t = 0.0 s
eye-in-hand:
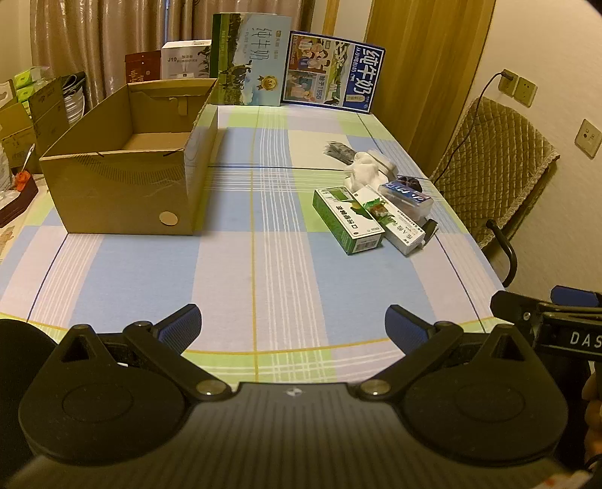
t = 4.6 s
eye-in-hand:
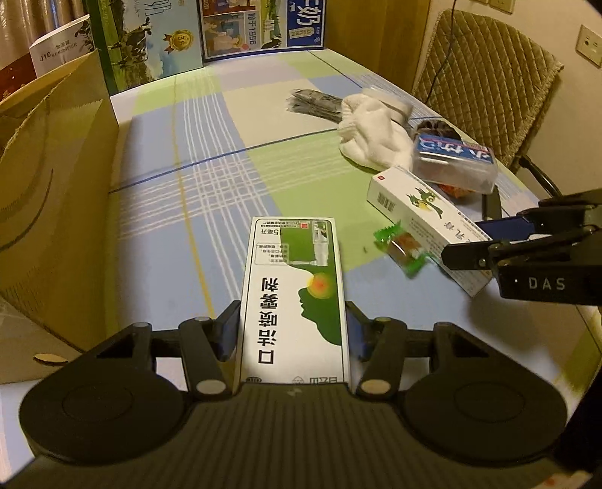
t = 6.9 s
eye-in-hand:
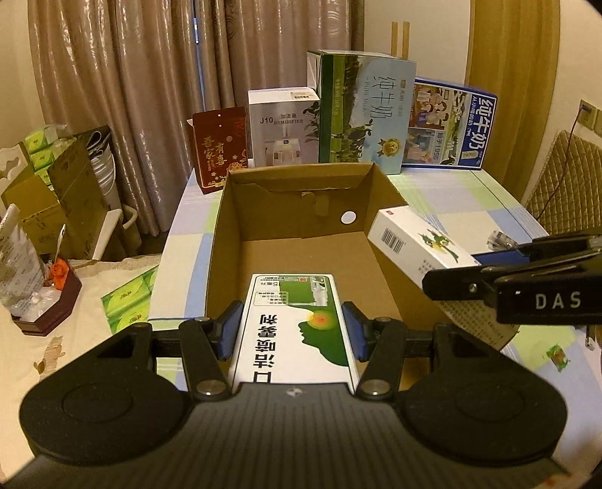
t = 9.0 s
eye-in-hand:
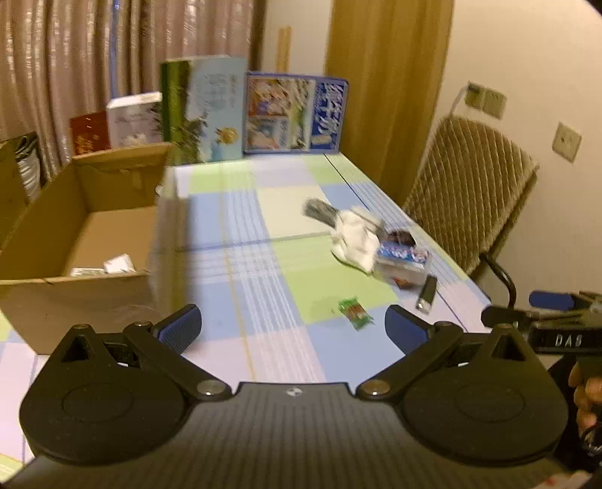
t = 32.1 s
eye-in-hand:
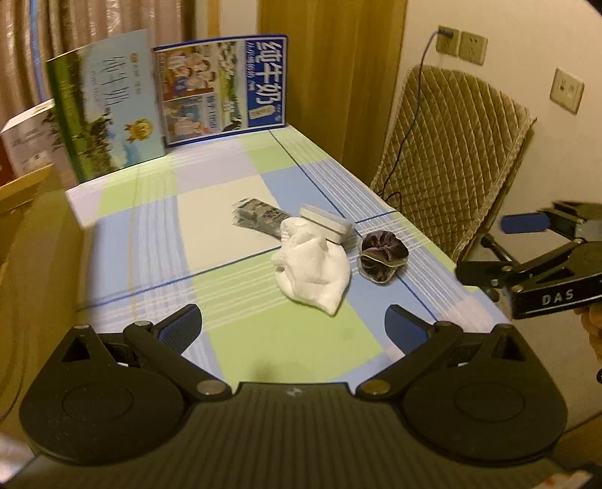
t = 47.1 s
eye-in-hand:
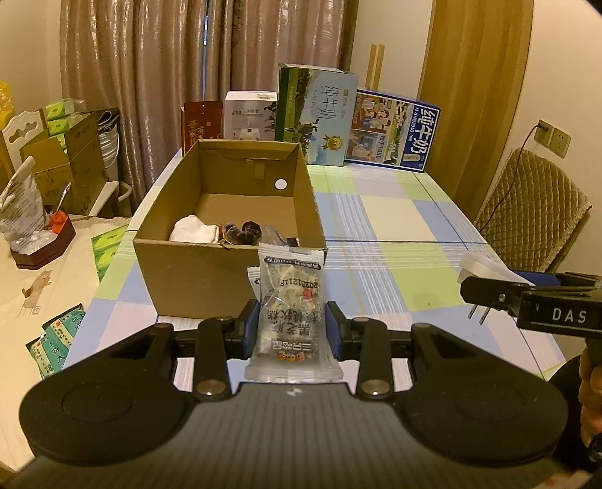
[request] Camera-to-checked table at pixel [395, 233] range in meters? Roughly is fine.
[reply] 0.56 meters
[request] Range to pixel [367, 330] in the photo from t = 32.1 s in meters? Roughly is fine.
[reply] 0.27 meters
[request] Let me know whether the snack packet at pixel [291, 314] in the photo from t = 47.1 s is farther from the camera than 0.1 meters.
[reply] Yes
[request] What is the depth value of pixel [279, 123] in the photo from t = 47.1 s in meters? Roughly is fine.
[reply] 0.69 meters
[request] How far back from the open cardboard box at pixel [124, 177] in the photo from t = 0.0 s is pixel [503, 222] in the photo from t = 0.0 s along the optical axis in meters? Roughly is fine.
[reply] 0.44 meters
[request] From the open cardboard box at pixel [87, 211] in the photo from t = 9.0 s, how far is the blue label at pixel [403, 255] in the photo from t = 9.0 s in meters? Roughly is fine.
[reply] 0.60 meters
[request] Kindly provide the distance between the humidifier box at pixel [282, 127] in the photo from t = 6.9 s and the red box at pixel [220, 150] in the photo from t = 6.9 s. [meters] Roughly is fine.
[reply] 0.13 meters
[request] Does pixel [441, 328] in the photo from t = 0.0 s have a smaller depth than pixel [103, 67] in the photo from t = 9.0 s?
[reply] Yes
